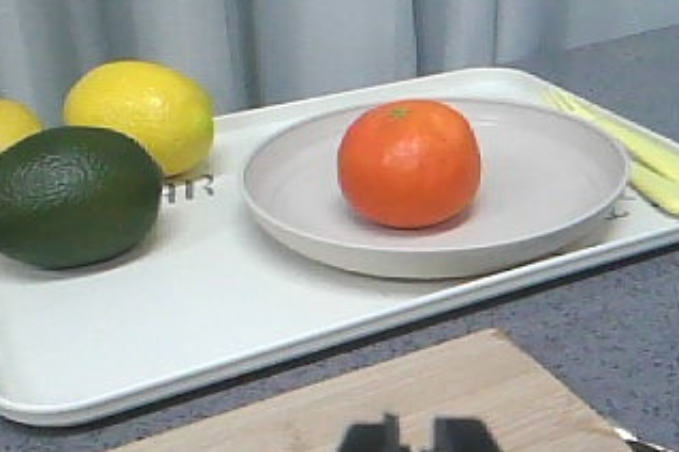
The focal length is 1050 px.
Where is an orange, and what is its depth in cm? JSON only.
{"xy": [408, 165], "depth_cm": 48.3}
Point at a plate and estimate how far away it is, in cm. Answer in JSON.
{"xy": [551, 184], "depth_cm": 56.1}
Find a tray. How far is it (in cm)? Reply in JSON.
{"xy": [210, 303], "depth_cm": 45.5}
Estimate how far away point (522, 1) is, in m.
0.730
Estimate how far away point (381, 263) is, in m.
0.458
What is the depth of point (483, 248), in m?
0.451
